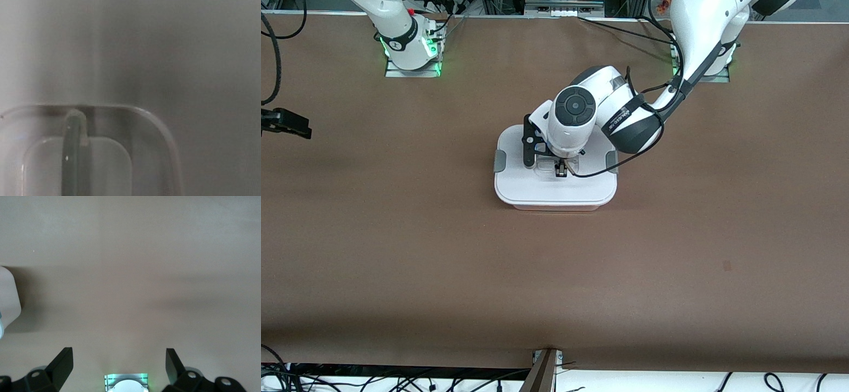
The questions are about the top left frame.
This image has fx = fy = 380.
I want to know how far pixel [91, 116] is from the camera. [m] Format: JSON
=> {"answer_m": 0.208}
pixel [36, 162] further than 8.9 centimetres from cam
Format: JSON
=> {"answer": true}
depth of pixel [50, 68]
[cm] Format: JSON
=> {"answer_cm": 20.4}
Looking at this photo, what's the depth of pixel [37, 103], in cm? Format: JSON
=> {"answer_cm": 20.0}
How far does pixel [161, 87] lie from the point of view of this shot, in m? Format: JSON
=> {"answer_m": 0.218}
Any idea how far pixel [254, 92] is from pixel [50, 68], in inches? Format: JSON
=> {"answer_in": 4.6}
